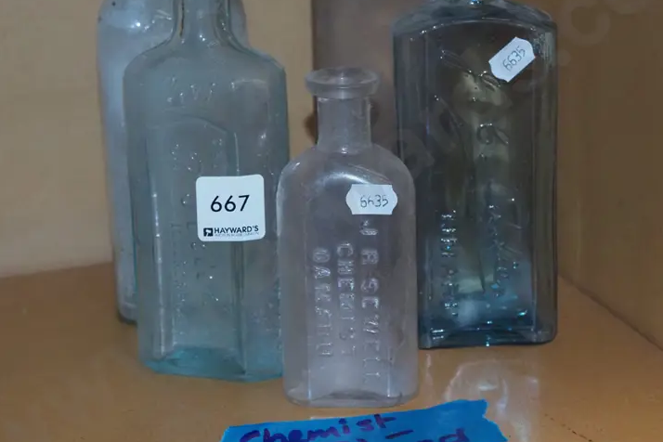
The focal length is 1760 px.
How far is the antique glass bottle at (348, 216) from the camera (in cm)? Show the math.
Opposite edges: (343, 67), (350, 406)
Physical size ≈ 12.4 cm
Apparent size = √((350 − 343)² + (406 − 67)²) = 339 px
Depth = focal length × physical size ÷ apparent size = 1760 × 12.4 ÷ 339 = 64.4 cm
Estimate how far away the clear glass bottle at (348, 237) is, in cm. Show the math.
Opposite edges: (343, 67), (350, 406)
Physical size ≈ 12.4 cm
Apparent size = √((350 − 343)² + (406 − 67)²) = 339 px
Depth = focal length × physical size ÷ apparent size = 1760 × 12.4 ÷ 339 = 64.4 cm
